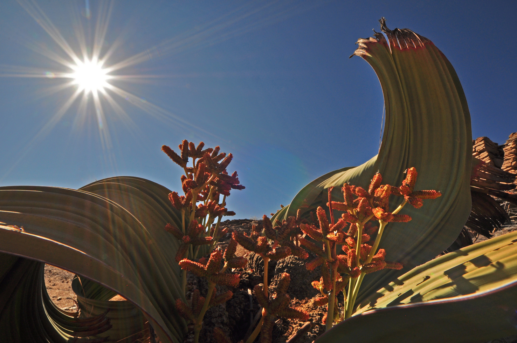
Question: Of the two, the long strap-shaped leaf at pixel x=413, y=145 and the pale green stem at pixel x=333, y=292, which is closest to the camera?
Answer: the pale green stem

